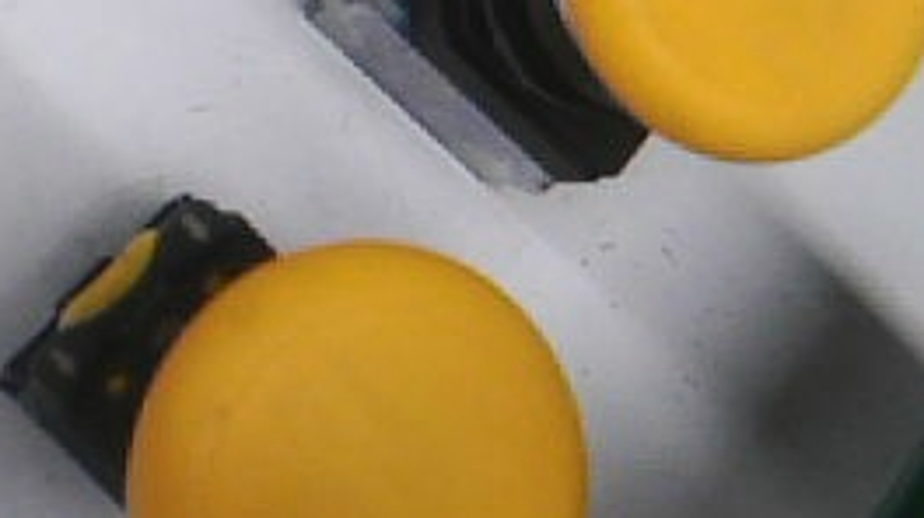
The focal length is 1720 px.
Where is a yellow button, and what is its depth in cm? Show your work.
Location: (358, 467)
Endpoints: (131, 486), (586, 486)
Size in the image = 586 - 131 = 455 px
True size ~ 3.8 cm
Depth = focal length * true size / size in the image = 1720 * 3.8 / 455 = 14.4 cm
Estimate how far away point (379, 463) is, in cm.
13.8
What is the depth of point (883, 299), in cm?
24.0
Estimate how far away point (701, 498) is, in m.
0.23
